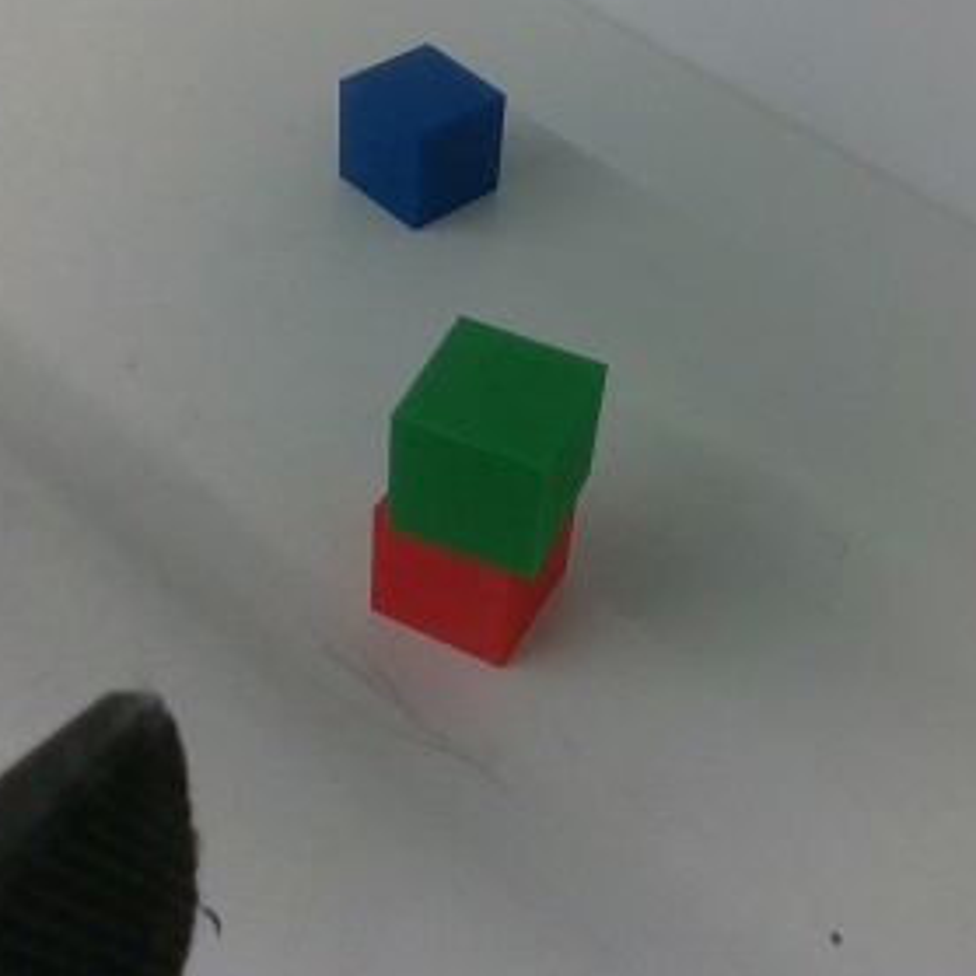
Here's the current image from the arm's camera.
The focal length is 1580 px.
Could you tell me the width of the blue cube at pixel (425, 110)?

6.9 centimetres

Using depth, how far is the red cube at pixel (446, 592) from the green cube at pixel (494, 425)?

7.3 centimetres

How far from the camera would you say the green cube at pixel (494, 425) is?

46.3 centimetres

